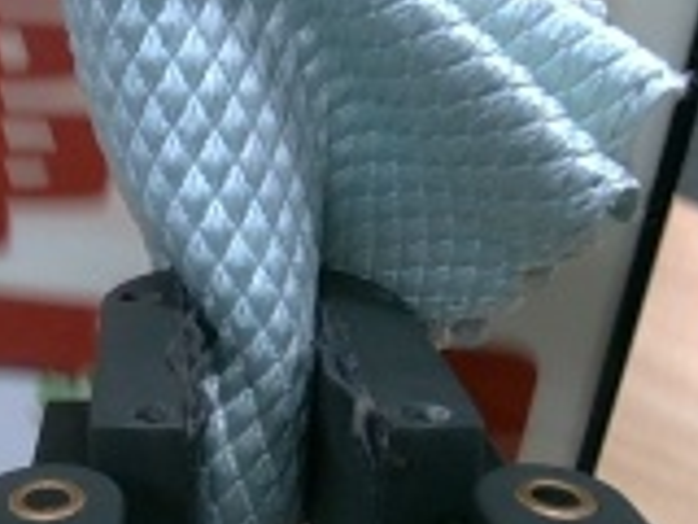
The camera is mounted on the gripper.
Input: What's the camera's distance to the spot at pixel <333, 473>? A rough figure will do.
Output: In this image, the depth of the spot at pixel <333, 473> is roughly 0.08 m.
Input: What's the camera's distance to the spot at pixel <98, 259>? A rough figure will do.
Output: In this image, the depth of the spot at pixel <98, 259> is roughly 0.14 m.
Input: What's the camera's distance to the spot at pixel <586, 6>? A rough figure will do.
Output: In this image, the depth of the spot at pixel <586, 6> is roughly 0.09 m.
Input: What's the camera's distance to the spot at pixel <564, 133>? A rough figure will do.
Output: In this image, the depth of the spot at pixel <564, 133> is roughly 0.09 m.
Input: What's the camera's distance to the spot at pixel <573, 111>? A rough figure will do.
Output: In this image, the depth of the spot at pixel <573, 111> is roughly 0.09 m.
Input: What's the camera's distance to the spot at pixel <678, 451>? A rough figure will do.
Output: In this image, the depth of the spot at pixel <678, 451> is roughly 0.34 m.
